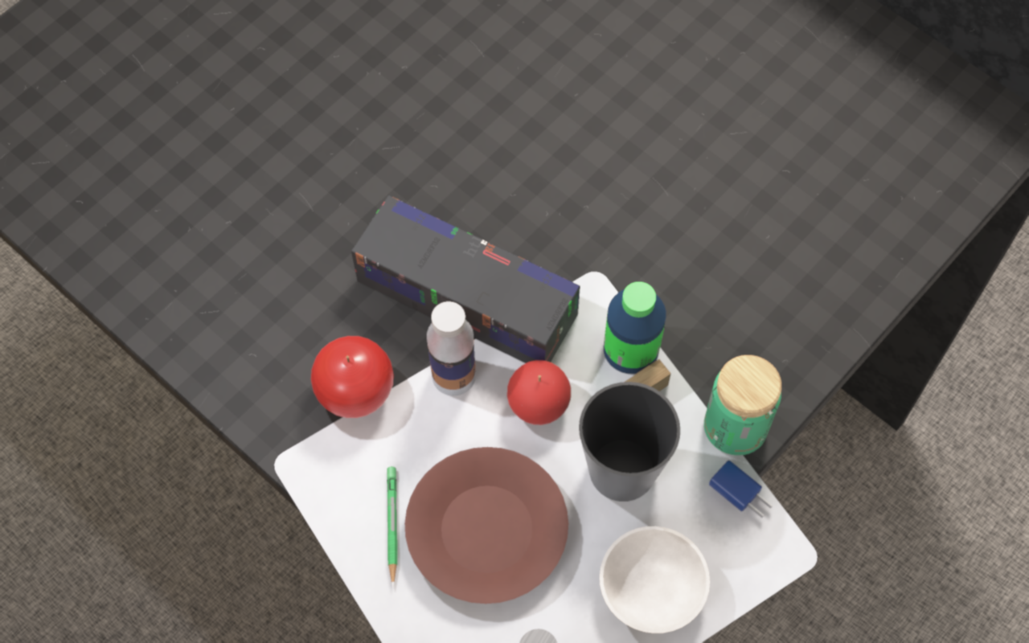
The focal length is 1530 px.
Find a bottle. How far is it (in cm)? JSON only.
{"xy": [633, 329], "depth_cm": 142.4}
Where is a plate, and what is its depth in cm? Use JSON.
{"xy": [486, 525], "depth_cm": 143.0}
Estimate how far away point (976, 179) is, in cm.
159.7
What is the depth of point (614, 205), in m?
1.585
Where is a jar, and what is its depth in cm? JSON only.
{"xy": [743, 405], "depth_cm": 137.0}
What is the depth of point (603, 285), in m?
1.544
